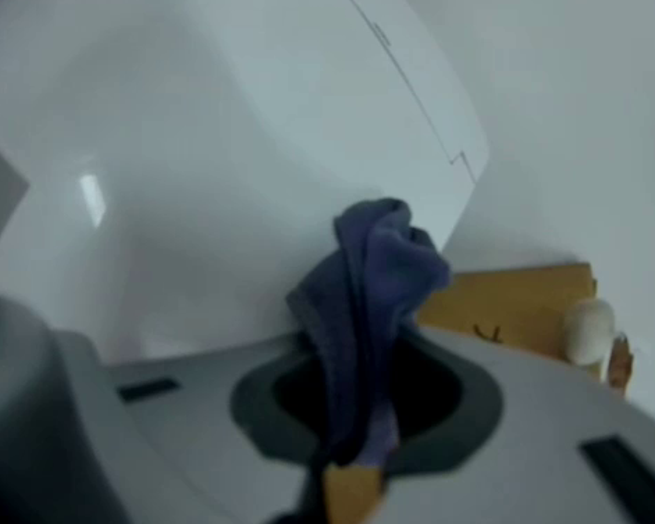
Q: Which object, the spot at 444,312 or the lid seen at 199,134, has more distance to the camera?
A: The spot at 444,312 is further away.
Q: What's the depth of the spot at 326,227 in this frame? A rough figure will do.
A: Roughly 11 cm.
Q: Taking 10 cm as the threshold, is the spot at 533,124 beyond it from the camera? Write 1 for yes and 0 for no.
A: 1
Q: Relative to the camera, is the spot at 281,175 nearer than the spot at 422,198? Write 1 for yes and 0 for no.
A: 1
Q: Does the spot at 292,132 fall at a range of less than 5 cm from the camera? Write 1 for yes and 0 for no.
A: 0
Q: i need the depth for the spot at 212,171
A rough figure will do.
A: Close to 9 cm.
